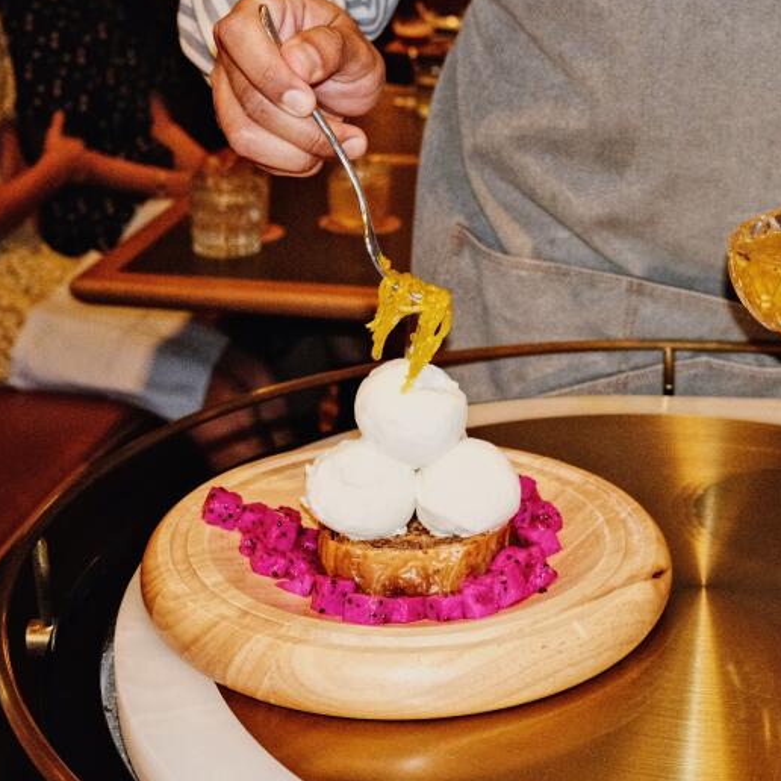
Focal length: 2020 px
### Judging by the image, how wide do you think the white ice cream scoop at [360, 491] is (meters)?
0.06 meters

### How much is the width of the drinking glass at [229, 211] (meters)?
0.09 meters

### Estimate the camera's range to the drinking glass at [229, 211]. I need it in meters.
1.89 meters

